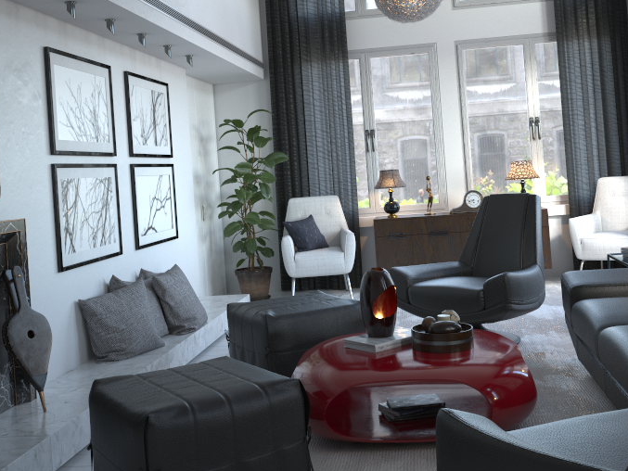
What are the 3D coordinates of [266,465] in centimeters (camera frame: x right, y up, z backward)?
(-14, -70, -260)

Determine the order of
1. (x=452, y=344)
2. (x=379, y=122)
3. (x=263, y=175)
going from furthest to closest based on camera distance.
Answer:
(x=379, y=122) → (x=263, y=175) → (x=452, y=344)

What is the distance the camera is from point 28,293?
3532 millimetres

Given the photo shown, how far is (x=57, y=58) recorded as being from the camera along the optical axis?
4.01m

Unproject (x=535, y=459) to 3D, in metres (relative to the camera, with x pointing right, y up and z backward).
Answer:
(0.44, -0.45, -1.69)

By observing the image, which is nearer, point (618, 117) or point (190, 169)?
point (190, 169)

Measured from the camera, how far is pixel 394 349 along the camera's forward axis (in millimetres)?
3310

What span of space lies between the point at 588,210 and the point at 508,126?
966 mm

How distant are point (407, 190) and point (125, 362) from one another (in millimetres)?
3676

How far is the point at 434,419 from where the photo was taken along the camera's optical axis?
3.35 m

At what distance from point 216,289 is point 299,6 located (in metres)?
2.57

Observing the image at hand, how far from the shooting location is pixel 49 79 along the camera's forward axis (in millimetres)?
3910

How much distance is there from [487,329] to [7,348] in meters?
2.59

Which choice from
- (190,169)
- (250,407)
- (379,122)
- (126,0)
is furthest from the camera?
(379,122)

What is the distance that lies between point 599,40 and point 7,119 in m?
5.02

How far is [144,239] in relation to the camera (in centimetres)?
512

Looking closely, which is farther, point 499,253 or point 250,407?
point 499,253

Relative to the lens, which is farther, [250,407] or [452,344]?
[452,344]

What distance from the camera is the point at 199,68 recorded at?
6.21 m

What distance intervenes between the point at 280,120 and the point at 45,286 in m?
3.70

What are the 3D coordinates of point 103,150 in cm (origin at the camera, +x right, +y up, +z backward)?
(-116, 47, -453)

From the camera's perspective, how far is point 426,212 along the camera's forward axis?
283 inches

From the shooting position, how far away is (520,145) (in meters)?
7.04
